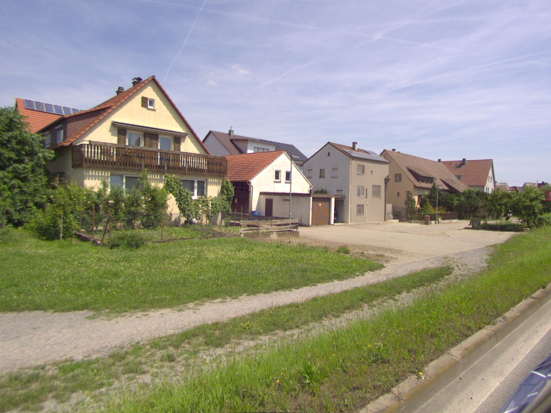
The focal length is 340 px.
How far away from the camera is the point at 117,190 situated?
1684cm

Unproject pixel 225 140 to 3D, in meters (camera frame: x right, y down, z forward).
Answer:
(-6.75, -8.67, 46.21)

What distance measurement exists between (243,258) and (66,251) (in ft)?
18.6

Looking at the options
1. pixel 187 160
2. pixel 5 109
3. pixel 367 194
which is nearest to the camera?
pixel 5 109

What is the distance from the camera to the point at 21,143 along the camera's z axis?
718 inches

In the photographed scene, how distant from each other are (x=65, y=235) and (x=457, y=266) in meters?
14.0

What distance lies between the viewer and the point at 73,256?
9.15m

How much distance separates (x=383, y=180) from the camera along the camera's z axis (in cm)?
4651

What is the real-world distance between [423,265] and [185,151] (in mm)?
17769

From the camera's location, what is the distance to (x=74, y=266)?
27.0 feet

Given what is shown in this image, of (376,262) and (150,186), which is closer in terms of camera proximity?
(376,262)

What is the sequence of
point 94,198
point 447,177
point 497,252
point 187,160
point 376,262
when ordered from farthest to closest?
point 447,177 > point 187,160 > point 94,198 > point 497,252 > point 376,262

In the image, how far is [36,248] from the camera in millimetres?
11128

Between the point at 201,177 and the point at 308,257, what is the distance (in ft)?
45.5

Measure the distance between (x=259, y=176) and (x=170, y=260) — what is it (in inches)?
867

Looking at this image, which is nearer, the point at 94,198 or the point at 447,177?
the point at 94,198

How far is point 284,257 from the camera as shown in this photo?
10.2 meters

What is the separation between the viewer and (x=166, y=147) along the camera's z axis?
2310 cm

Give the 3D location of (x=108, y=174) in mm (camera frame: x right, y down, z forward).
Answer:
(-9107, -1666, 18389)

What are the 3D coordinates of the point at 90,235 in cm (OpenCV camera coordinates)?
(-753, 114, 1370)

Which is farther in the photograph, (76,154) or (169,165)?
(169,165)

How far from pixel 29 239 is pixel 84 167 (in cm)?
576

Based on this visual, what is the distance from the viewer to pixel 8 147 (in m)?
17.6
